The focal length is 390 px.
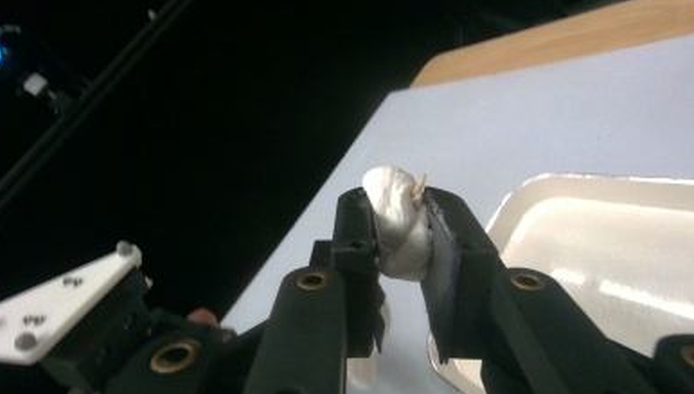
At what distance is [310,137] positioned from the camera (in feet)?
3.883

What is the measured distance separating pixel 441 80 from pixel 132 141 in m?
0.814

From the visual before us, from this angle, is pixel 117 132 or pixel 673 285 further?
pixel 117 132

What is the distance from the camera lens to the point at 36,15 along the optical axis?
0.923 metres

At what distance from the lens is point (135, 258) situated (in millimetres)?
189

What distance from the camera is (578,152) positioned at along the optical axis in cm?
27.4

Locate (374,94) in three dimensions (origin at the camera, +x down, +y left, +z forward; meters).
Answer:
(-0.332, -0.091, 1.266)

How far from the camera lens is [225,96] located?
106.9 centimetres

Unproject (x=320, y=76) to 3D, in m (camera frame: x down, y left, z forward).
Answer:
(-0.361, 0.077, 1.174)

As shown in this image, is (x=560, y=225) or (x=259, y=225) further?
(x=259, y=225)

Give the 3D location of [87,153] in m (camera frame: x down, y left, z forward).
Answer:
(-0.105, 0.635, 0.968)

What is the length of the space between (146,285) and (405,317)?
181 mm

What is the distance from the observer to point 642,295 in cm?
19.0

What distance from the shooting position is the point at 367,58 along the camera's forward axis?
1.240 m

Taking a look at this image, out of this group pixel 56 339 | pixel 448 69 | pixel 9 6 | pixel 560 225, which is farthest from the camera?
pixel 9 6

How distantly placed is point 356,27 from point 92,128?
782 mm

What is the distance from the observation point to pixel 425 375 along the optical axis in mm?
254

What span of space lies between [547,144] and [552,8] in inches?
50.40

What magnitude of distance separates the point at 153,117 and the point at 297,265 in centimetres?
74.8

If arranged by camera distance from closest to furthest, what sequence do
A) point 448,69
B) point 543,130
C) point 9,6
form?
1. point 543,130
2. point 448,69
3. point 9,6

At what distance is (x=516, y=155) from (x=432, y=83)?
0.269 m

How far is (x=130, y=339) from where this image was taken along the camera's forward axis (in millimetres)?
195

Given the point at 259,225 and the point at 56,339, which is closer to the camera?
the point at 56,339
